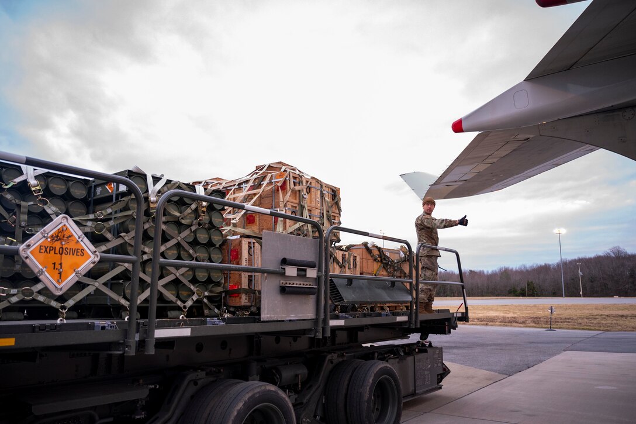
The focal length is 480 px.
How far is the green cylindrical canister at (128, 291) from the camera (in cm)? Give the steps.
Edges: (123, 290), (143, 290)
Physical span ≈ 19.4 cm
Span in the image = 143 - 123 = 20 px
Depth = focal length * physical span / span in the image = 480 * 19.4 / 20 = 465.6 cm
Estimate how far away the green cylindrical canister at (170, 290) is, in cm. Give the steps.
Edges: (169, 282), (169, 300)
Physical span ≈ 19.0 cm
Span in the image = 300 - 282 = 18 px
Depth = focal length * physical span / span in the image = 480 * 19.0 / 18 = 506.7 cm
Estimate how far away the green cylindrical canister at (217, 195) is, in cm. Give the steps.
Edges: (216, 189), (216, 210)
Physical span ≈ 25.0 cm
Span in the image = 210 - 189 = 21 px
Depth = focal length * physical span / span in the image = 480 * 25.0 / 21 = 571.4 cm
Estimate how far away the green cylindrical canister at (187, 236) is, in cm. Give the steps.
Edges: (184, 224), (191, 242)
Physical span ≈ 19.8 cm
Span in the image = sqrt((191 - 184)^2 + (242 - 224)^2) = 19 px
Depth = focal length * physical span / span in the image = 480 * 19.8 / 19 = 500.2 cm
